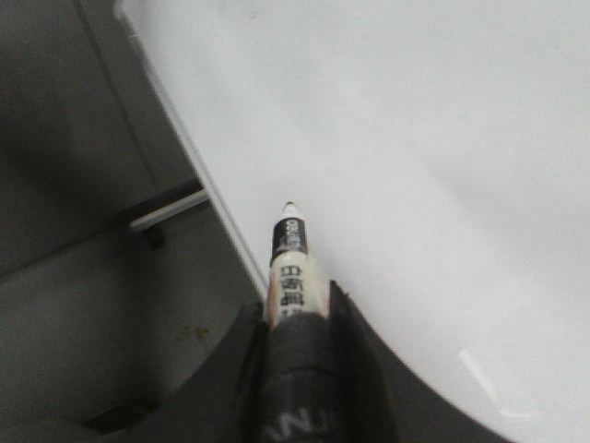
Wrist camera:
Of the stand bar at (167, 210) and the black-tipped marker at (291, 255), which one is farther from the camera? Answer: the stand bar
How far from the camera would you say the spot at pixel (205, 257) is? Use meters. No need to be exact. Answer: 1.19 meters
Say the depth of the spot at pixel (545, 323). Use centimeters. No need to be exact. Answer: 28 centimeters
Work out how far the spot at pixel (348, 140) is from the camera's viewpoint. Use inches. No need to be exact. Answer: 15 inches
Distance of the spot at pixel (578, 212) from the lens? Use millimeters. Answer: 255 millimeters
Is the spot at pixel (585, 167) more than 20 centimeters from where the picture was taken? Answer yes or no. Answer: yes
